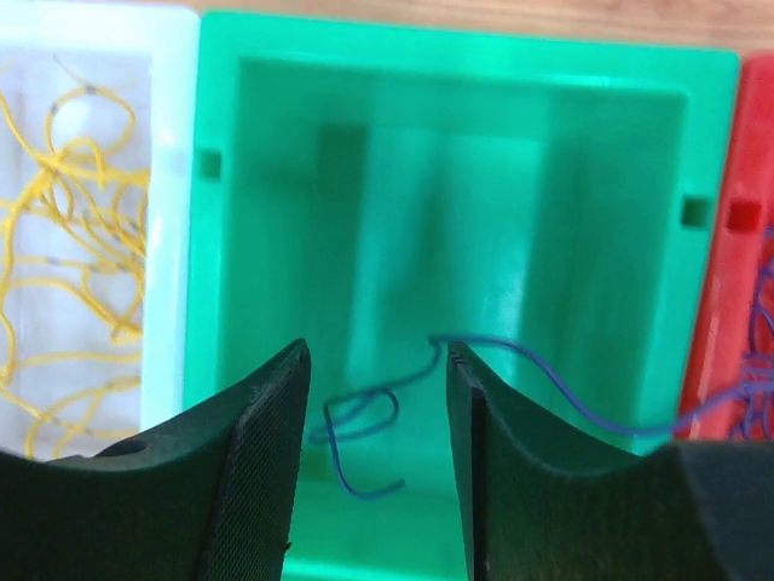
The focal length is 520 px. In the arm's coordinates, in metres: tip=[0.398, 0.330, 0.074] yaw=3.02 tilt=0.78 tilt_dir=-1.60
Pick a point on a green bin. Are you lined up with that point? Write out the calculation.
Green bin: at (461, 145)
Where the gripper would land if lowered straight down: (398, 325)
Error right in the picture ≈ 0.023 m
Error up in the picture ≈ 0.067 m
Picture right, in the arm's axes = (cos(yaw), sin(yaw)) = (cos(3.02), sin(3.02)) = (-0.993, 0.121)
Picture up, in the arm's axes = (-sin(yaw), cos(yaw)) = (-0.121, -0.993)
Move = error right * picture right + error up * picture up = 0.023 * (-0.993, 0.121) + 0.067 * (-0.121, -0.993) = (-0.031, -0.064) m
New position = tip + move = (0.398, 0.330) + (-0.031, -0.064) = (0.367, 0.266) m
Distance to move = sqrt((-0.031)^2 + (-0.064)^2) = 0.071 m
Lined up (within 0.02 m)? 0.071 >= 0.02, so no
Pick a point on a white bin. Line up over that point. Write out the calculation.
White bin: at (171, 145)
Where the gripper would land if lowered straight down: (398, 325)
Error right in the picture ≈ -0.046 m
Error up in the picture ≈ 0.056 m
Picture right, in the arm's axes = (cos(yaw), sin(yaw)) = (cos(3.02), sin(3.02)) = (-0.993, 0.121)
Picture up, in the arm's axes = (-sin(yaw), cos(yaw)) = (-0.121, -0.993)
Move = error right * picture right + error up * picture up = -0.046 * (-0.993, 0.121) + 0.056 * (-0.121, -0.993) = (0.039, -0.061) m
New position = tip + move = (0.398, 0.330) + (0.039, -0.061) = (0.437, 0.269) m
Distance to move = sqrt(0.039^2 + (-0.061)^2) = 0.072 m
Already lined up (within 0.02 m)? 0.072 >= 0.02, so no
